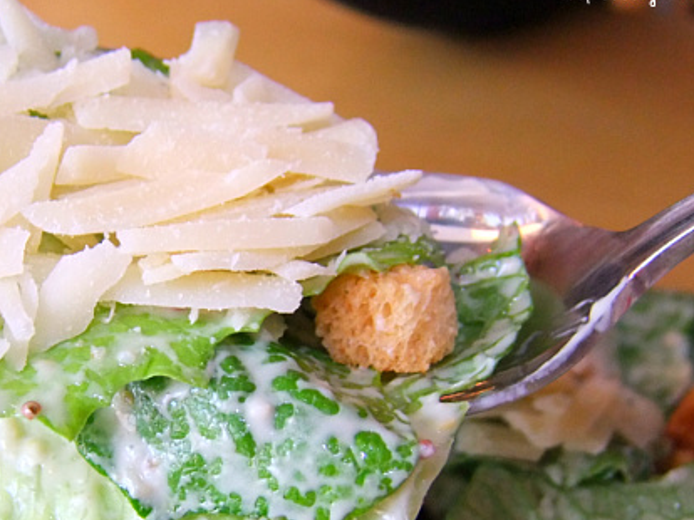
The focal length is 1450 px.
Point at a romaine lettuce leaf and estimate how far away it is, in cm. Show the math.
Location: (307, 425)
Edges: (116, 482), (528, 311)
Size in pixels = √((528 - 116)² + (482 - 311)²) = 446 px
Real size ≈ 5.4 cm
Depth = focal length · real size / size in pixels = 1450 · 5.4 / 446 = 17.6 cm
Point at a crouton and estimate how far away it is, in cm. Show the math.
Location: (389, 317)
Edges: (317, 322), (455, 316)
Size in pixels = √((455 - 317)² + (322 - 316)²) = 138 px
Real size ≈ 1.7 cm
Depth = focal length · real size / size in pixels = 1450 · 1.7 / 138 = 17.9 cm
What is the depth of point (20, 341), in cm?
17.2
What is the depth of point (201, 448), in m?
0.177
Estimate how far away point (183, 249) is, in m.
0.173
